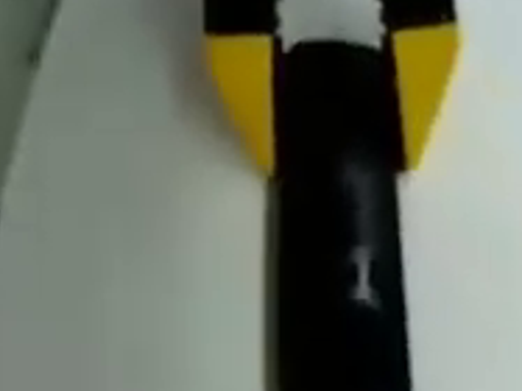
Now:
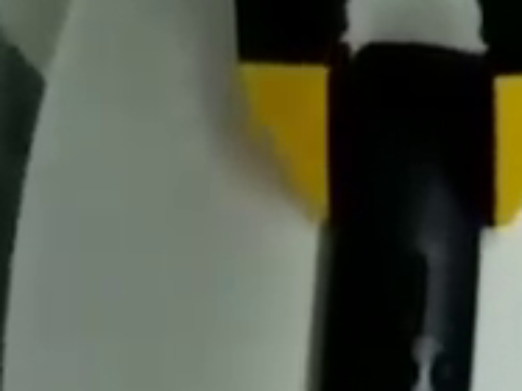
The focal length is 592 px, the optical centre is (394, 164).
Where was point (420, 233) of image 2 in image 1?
[348, 171]
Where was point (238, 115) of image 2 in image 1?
[201, 90]
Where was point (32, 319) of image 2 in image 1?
[11, 282]
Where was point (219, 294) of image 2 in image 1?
[184, 237]
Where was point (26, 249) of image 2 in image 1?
[9, 223]
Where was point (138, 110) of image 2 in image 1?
[112, 104]
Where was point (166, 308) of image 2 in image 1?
[137, 255]
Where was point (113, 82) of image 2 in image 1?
[90, 85]
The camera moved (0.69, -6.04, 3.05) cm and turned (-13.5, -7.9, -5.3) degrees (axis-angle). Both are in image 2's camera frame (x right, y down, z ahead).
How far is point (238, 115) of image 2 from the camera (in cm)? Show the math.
Same point in image 1: (201, 90)
Lens distortion: too large to triangulate
Estimated depth ~ 16.5 cm
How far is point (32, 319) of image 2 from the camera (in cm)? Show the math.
Same point in image 1: (11, 282)
Lens distortion: too large to triangulate
Estimated depth ~ 15.2 cm
